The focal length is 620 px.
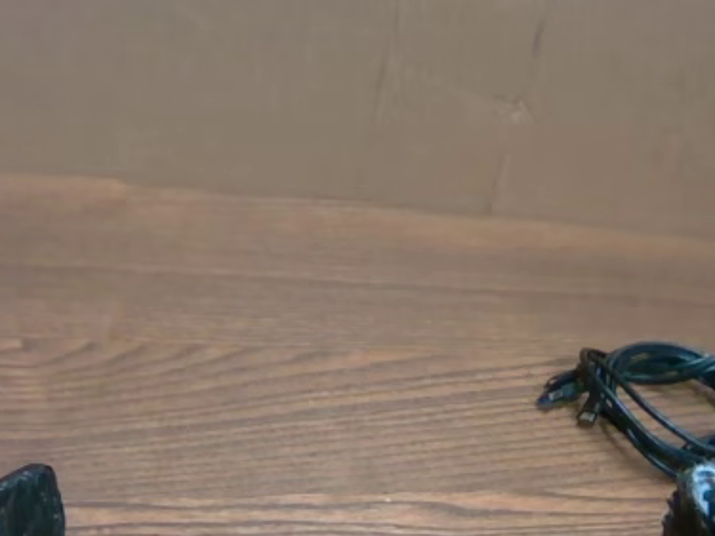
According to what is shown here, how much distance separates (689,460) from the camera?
353 millimetres

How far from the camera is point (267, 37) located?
557 mm

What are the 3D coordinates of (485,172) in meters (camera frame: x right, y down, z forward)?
(0.136, -0.101, 0.658)

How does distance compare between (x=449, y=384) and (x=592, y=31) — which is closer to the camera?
(x=449, y=384)

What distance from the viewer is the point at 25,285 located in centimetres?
42.0

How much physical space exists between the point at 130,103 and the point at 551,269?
0.416m

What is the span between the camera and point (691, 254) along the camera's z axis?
0.683 m

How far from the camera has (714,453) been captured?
364 mm

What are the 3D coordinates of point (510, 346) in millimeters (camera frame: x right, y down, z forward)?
(113, 58, 455)

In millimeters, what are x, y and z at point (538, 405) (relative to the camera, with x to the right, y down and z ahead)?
(118, 90, 399)

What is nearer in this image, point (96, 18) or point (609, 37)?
point (96, 18)

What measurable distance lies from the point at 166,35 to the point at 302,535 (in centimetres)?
43.7

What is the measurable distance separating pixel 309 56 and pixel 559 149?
282 millimetres

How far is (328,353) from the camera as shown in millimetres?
411

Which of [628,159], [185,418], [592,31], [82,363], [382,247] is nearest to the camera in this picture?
[185,418]

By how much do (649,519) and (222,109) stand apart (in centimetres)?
47.4

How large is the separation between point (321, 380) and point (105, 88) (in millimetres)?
347

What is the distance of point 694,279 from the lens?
62.1cm

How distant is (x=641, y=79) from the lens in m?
0.637

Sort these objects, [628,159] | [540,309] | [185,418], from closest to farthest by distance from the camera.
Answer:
[185,418] < [540,309] < [628,159]

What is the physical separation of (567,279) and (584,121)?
18.8cm

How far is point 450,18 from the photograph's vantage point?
574 mm

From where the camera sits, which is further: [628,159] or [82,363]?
[628,159]
